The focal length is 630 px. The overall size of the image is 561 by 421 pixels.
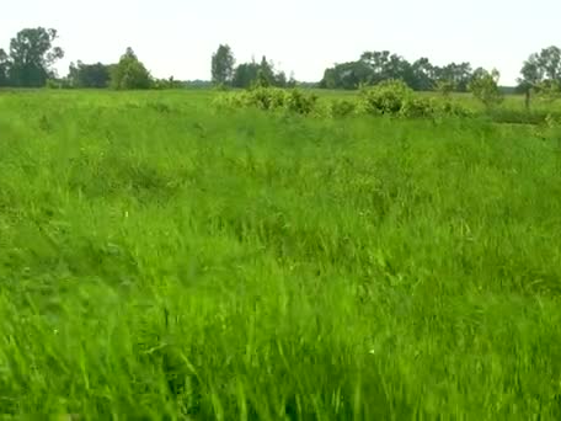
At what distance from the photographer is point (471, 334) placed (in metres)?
3.54

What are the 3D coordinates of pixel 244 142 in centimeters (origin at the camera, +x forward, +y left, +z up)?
(1154, 67, 126)

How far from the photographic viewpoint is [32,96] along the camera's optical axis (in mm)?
34454

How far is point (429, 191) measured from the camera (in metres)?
7.50

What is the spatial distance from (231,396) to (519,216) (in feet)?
16.0

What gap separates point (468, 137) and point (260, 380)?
10065mm

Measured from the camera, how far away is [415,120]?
628 inches

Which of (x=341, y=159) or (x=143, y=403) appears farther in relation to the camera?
(x=341, y=159)

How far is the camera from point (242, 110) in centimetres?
2039

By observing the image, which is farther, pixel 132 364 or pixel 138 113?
pixel 138 113

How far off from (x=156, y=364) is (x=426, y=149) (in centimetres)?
886

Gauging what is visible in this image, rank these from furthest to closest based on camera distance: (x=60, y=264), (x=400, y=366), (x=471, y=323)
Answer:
1. (x=60, y=264)
2. (x=471, y=323)
3. (x=400, y=366)

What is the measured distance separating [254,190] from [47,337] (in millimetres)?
4967

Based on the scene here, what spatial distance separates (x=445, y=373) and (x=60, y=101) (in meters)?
28.2

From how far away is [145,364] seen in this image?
2510mm

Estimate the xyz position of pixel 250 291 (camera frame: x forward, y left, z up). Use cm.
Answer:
(350, 17, -45)

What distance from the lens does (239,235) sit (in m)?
5.70

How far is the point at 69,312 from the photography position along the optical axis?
9.92ft

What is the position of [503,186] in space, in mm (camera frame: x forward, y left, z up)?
(7583, -2651, 285)

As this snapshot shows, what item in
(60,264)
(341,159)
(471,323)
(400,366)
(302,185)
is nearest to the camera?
(400,366)

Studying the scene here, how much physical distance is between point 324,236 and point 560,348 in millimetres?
2650

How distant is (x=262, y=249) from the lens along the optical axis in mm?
5123

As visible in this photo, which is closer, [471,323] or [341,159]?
[471,323]
